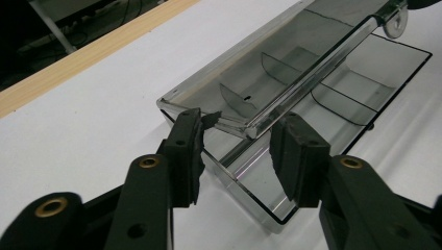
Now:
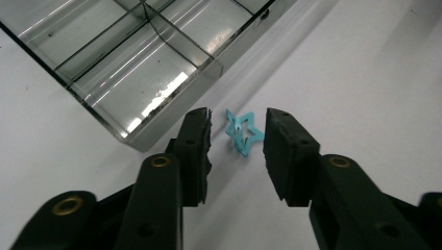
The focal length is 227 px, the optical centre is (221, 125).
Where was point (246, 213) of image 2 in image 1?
out of view
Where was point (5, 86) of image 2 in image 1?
hidden
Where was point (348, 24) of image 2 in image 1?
[440, 125]
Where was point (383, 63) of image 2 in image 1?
out of view
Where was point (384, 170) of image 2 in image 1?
out of view
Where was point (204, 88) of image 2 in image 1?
hidden
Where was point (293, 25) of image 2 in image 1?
[385, 127]
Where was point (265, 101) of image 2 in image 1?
hidden
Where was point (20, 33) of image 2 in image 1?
hidden
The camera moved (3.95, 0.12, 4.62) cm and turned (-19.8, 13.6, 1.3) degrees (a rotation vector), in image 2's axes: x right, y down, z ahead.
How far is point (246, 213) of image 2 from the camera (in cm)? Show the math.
Match in image 1: out of view, so can't triangulate
Depth by eye ≈ 12.6 cm
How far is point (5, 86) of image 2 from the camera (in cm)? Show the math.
Match in image 1: hidden, so can't triangulate
Depth by eye ≈ 13.6 cm
